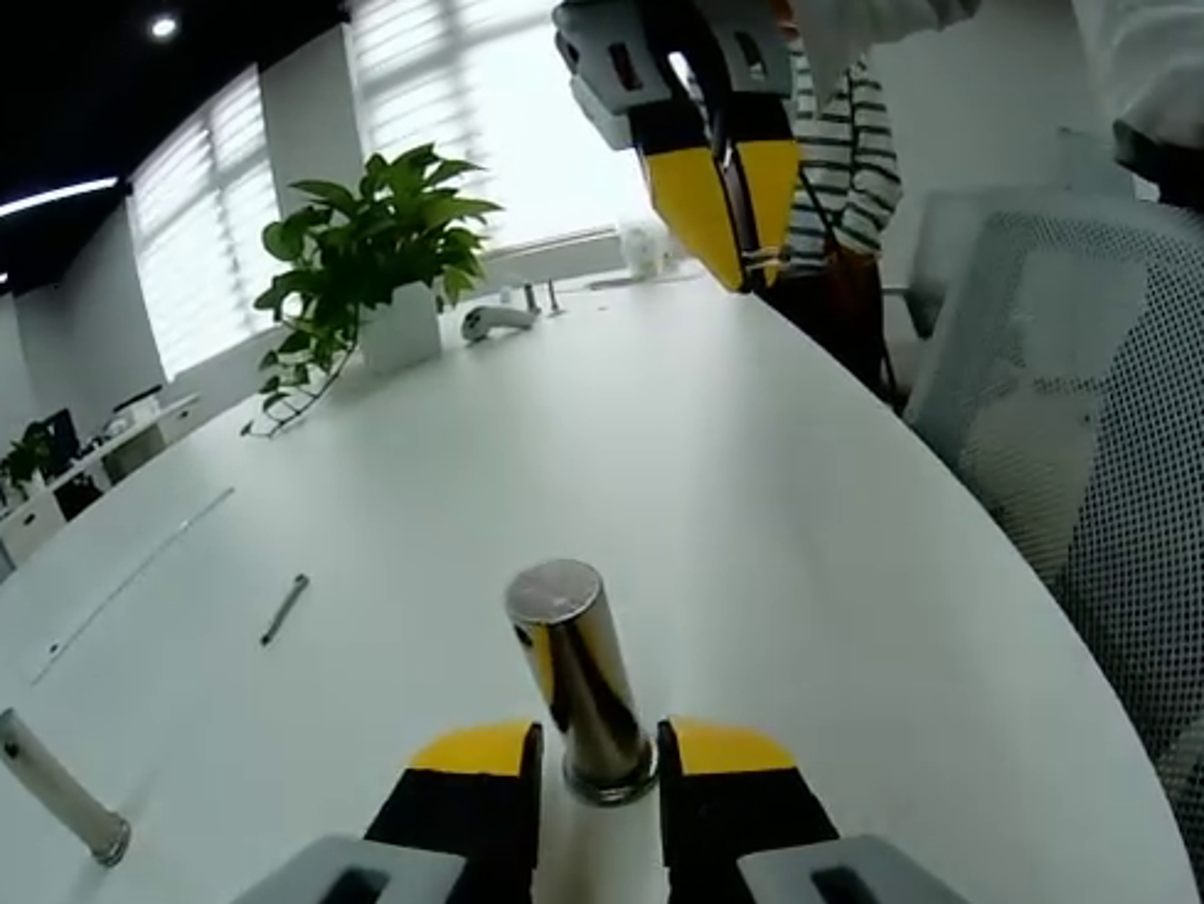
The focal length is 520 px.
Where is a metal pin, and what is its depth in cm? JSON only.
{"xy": [560, 609], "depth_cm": 9.5}
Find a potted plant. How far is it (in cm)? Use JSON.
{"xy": [368, 250], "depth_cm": 63.7}
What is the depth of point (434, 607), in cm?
20.9
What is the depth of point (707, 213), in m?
0.135
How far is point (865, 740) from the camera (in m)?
0.114
